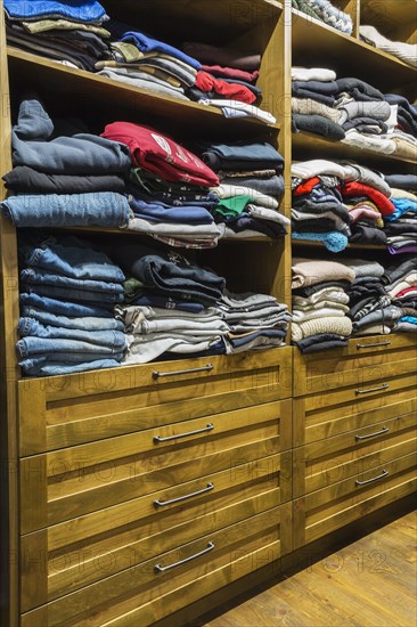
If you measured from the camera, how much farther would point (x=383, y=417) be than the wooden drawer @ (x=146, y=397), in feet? 2.5 ft
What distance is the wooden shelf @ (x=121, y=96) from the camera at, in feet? 6.7 ft
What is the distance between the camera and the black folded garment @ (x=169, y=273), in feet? 6.8 ft
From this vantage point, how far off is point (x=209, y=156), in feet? 7.2 ft
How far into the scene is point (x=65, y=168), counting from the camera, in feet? 6.0 ft
